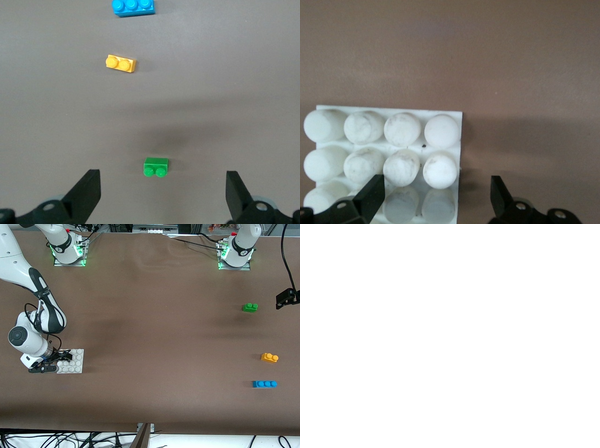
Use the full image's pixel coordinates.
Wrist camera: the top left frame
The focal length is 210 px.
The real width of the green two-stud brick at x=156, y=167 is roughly 2.5 in.
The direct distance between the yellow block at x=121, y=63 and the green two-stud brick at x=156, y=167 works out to 11.2 in.
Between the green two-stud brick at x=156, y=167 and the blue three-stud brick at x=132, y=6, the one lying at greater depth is the green two-stud brick.
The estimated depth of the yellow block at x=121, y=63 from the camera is 20.1 in.
